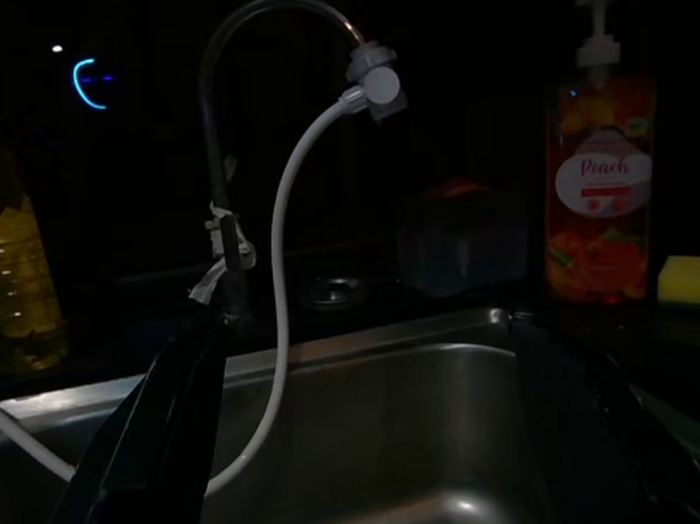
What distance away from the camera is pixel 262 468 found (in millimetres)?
486

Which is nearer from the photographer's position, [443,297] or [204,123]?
[204,123]

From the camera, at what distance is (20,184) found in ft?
1.446

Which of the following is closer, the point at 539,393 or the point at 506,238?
the point at 539,393

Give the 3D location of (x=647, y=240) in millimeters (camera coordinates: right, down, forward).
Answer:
(256, -19, 473)

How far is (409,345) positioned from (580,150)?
228 millimetres

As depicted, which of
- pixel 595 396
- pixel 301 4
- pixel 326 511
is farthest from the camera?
pixel 326 511

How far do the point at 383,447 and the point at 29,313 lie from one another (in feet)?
1.146

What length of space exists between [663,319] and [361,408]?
0.893 ft

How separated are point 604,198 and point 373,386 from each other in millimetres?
262

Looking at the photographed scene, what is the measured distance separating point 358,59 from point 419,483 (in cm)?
39.7

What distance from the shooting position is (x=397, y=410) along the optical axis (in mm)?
514

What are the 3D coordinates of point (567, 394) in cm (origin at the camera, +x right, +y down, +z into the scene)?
(3.3, 2.0, 8.4)

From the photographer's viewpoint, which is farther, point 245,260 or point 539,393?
point 245,260

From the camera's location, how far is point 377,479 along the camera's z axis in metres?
0.521

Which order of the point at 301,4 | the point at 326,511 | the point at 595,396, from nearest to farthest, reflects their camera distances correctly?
1. the point at 595,396
2. the point at 301,4
3. the point at 326,511

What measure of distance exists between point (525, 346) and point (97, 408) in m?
0.445

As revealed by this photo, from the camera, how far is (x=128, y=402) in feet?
0.260

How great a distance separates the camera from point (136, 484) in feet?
0.203

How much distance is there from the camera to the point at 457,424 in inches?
20.41

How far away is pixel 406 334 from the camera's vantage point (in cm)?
51.9

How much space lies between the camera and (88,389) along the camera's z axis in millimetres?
455

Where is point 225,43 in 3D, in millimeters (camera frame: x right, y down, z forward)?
(-105, -184, 442)
